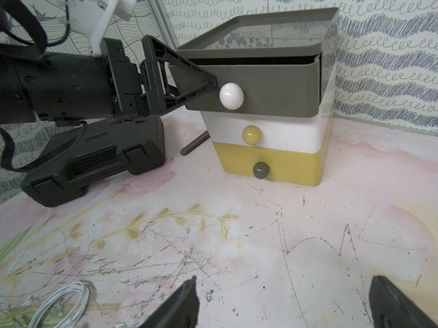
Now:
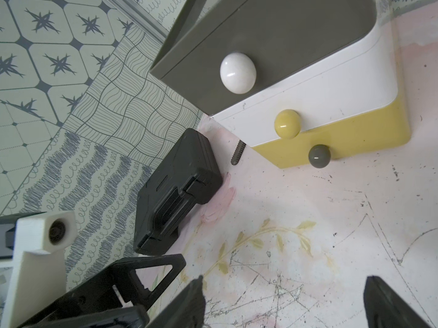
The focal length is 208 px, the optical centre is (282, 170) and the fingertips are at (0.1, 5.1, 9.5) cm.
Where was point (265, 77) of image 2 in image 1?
[246, 108]
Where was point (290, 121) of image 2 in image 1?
[255, 133]
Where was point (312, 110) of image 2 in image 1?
[270, 135]
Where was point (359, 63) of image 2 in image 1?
[303, 126]
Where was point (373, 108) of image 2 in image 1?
[304, 151]
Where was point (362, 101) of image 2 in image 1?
[300, 145]
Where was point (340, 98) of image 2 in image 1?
[289, 138]
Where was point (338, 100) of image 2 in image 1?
[287, 138]
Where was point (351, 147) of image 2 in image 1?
[283, 174]
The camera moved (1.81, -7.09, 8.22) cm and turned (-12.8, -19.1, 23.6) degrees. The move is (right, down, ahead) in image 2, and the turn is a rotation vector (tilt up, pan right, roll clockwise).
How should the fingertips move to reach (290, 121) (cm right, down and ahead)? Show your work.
Same point in image 1: (255, 133)
Lens distortion: small
Corrected for the turn = (255, 133) rotated by (12.8, 19.1, -23.6) degrees = (300, 84)
Shift in y = 84 - 121 = -37 px
Pixels from centre = 84 - 170 = -86 px
Depth = (focal length * move down - pixels from centre * move ahead) / shift = (208 * (-7.09) - (-86) * 8.22) / (-37) = (-1474.72 - (-706.92)) / (-37) = -767.8 / (-37) = 20.8 cm
Right of the camera ~ 0.7 cm
Down from the camera ~ -4.5 cm
From the fingertips = (right, down, depth) - fingertips = (0.7, -4.5, 20.8) - (0.1, 5.1, 9.5) = (0.6, -9.6, 11.3) cm
Between the fingers? no
